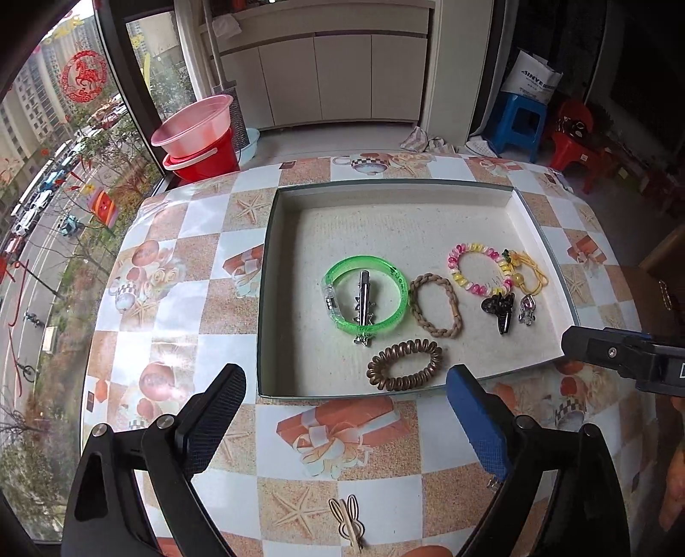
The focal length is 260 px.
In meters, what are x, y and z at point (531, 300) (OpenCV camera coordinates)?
(0.189, 0.008, 0.220)

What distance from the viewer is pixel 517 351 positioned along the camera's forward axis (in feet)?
0.671

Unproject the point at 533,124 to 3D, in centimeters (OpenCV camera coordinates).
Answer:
(117.4, -105.2, 107.9)

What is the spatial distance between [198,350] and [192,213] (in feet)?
0.627

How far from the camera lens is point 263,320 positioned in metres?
0.202

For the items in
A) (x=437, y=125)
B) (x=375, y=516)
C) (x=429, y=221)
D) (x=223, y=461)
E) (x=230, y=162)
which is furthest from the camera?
(x=437, y=125)

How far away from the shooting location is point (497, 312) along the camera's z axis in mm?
212

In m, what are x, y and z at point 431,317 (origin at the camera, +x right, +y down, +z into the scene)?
(0.076, 0.021, 0.223)

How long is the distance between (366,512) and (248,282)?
0.779ft

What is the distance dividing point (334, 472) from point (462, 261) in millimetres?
227

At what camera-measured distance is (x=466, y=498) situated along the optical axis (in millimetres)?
152

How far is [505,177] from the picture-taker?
0.317 metres

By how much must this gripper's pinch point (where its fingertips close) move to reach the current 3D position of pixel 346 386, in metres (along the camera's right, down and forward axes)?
(0.001, 0.040, 0.071)

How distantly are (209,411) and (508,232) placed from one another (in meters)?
0.332

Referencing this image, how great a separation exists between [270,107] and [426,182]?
4.722 feet

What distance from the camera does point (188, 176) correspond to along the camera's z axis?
0.931 m

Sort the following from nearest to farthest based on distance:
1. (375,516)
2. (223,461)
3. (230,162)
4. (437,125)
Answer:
(375,516) → (223,461) → (230,162) → (437,125)

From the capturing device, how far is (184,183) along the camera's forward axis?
3.298 ft

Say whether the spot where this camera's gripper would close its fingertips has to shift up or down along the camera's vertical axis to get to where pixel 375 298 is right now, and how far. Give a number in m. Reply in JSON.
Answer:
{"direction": "up", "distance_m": 0.030}

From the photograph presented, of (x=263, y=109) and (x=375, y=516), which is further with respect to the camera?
(x=263, y=109)

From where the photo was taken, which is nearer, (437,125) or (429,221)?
(429,221)

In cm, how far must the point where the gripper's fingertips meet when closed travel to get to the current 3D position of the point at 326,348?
8.8

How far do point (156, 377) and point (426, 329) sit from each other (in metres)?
0.266

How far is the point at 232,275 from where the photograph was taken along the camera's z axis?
258 millimetres

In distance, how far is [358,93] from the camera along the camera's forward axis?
1.155 m

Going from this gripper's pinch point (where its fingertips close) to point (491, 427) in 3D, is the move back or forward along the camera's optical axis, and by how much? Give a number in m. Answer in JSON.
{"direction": "back", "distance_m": 0.063}

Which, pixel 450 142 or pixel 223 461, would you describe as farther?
pixel 450 142
